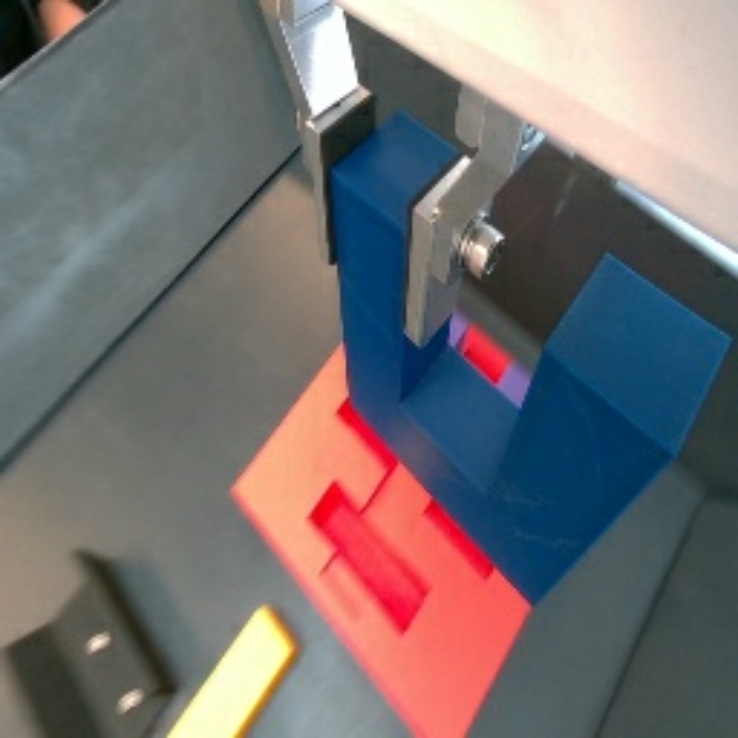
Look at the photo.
Could you estimate how far point (387,131) is from the camera (mm)? No need to be exact.
134 mm
Who's farther from the camera here, point (125,292) or point (687,543)?
point (125,292)
Tell me the distance from the viewpoint to point (151,629). I need it in mm. No need to be exact.
405 mm
Tell me the distance between the camera and point (477,307). I need it in mm. No need to be exact.
501 mm
the depth at point (151,206) (mm)? No need to be exact.
513 mm
What depth does the camera see point (177,183) at (mm)? No need to be exact.
524 mm
